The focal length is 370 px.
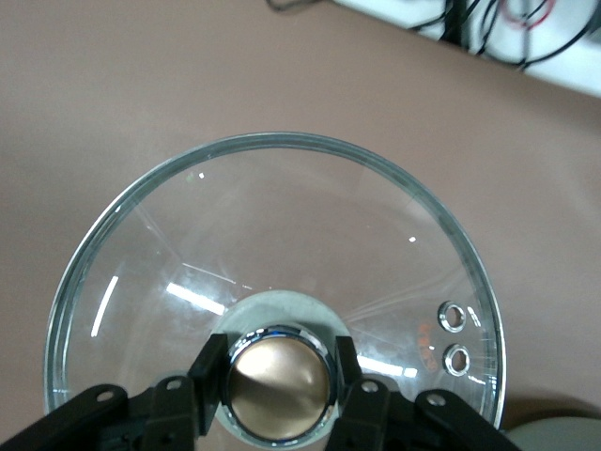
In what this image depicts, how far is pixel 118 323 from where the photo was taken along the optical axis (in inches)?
8.93

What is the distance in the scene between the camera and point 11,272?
391 millimetres

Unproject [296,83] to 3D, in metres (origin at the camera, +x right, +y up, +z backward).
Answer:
(-0.008, 0.154, -0.382)

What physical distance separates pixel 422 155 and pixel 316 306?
0.866 feet

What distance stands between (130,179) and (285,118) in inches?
6.99

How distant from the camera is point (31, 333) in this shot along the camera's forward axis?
39.1cm

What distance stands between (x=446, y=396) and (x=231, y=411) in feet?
0.26

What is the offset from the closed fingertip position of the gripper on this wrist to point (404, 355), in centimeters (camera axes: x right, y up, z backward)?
(7.2, -1.5, -5.9)

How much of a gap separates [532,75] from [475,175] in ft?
0.39

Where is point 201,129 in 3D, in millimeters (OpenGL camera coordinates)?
(-108, 106, -385)

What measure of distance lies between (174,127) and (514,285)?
39.3 cm

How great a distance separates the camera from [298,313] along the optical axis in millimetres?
165

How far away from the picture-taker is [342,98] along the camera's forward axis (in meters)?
0.38

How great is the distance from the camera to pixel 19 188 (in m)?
0.39

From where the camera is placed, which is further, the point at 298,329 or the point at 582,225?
the point at 582,225

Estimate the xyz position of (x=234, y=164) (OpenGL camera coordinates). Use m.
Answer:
(-0.059, 0.055, -0.312)

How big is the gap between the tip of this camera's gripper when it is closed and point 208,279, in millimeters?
118

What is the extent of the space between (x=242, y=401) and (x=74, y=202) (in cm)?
35.0

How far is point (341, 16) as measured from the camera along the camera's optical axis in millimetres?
381

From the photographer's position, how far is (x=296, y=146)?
214 mm

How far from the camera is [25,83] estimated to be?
0.39 m

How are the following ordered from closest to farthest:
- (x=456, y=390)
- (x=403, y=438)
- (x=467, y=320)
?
1. (x=403, y=438)
2. (x=456, y=390)
3. (x=467, y=320)

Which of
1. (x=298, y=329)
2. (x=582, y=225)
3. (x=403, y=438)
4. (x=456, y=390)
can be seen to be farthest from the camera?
(x=582, y=225)

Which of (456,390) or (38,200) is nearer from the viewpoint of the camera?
(456,390)

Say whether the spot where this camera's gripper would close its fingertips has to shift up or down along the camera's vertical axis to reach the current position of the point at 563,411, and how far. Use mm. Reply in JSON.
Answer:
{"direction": "down", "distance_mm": 125}

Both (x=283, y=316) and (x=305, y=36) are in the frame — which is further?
(x=305, y=36)

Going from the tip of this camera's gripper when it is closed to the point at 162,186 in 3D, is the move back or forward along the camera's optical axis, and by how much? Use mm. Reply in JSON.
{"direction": "forward", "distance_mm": 43}
